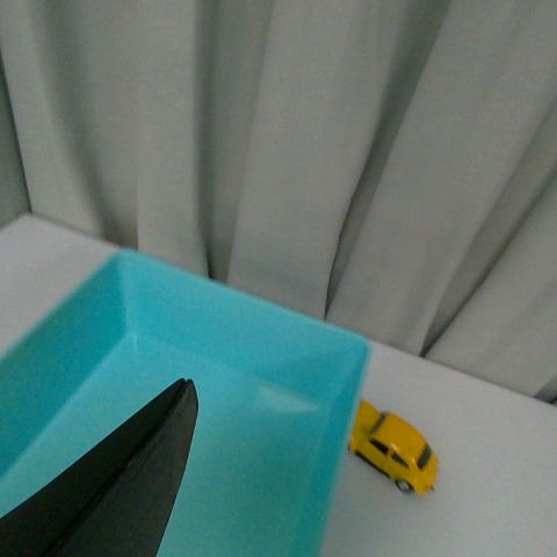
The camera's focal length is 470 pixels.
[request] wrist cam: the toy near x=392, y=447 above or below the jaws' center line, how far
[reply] Shift 25.7 cm down to line up.
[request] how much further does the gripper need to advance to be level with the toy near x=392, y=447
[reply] I'd say 20.3 cm.
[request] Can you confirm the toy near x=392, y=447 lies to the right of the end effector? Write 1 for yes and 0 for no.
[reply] 1
